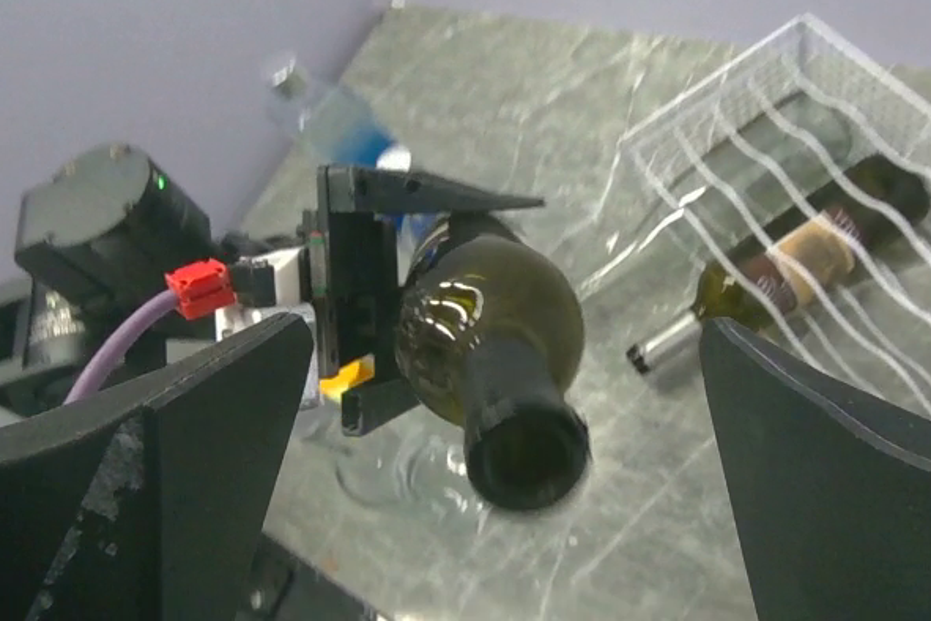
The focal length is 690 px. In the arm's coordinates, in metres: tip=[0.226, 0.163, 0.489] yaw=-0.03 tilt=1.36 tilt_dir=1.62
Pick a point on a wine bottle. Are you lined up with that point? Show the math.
Wine bottle: pixel (492, 314)
Where the gripper would land, going straight down: (719, 525)
Gap right in the image ≈ -0.030 m
Gap up in the image ≈ 0.031 m
Image right, in the arm's axes = (cos(yaw), sin(yaw)) = (cos(-0.03), sin(-0.03)) = (1.000, -0.030)
Image up, in the arm's axes = (-sin(yaw), cos(yaw)) = (0.030, 1.000)
Move = gap right × image right + gap up × image up = -0.030 × (1.000, -0.030) + 0.031 × (0.030, 1.000) = (-0.029, 0.032) m
New position = tip + move = (0.226, 0.163) + (-0.029, 0.032) = (0.197, 0.195) m
Distance to move = √((-0.029)² + 0.032²) = 0.043 m
Lined up (within 0.02 m)? 0.043 ≥ 0.02, so no
